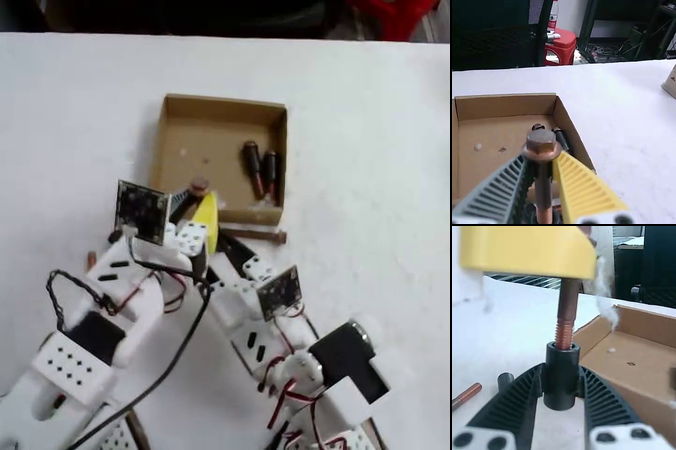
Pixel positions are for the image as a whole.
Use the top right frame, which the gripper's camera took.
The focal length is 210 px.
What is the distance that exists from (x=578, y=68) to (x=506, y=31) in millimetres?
300

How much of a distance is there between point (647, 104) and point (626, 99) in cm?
4.9

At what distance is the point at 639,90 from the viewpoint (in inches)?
21.34

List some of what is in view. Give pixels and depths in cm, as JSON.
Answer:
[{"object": "bolt", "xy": [541, 142], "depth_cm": 11.0}]

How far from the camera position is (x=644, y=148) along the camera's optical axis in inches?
15.12

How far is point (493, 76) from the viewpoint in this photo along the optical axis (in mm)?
415

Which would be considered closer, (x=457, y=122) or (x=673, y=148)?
(x=457, y=122)

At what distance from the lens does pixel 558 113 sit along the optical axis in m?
0.338

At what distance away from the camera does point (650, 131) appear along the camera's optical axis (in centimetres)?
42.6

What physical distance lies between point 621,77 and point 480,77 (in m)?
0.359

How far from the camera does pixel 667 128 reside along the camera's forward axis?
1.463ft

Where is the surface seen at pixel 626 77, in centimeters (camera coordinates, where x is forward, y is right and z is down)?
(58.1, 16.7, -9.3)

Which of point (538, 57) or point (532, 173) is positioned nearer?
point (532, 173)

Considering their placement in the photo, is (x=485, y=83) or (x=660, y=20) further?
(x=660, y=20)

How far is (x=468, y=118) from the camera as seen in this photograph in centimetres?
30.7

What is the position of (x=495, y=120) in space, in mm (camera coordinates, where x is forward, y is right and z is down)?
(324, -107, 14)

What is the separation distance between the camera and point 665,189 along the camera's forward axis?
1.054ft

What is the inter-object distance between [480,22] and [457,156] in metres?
0.512
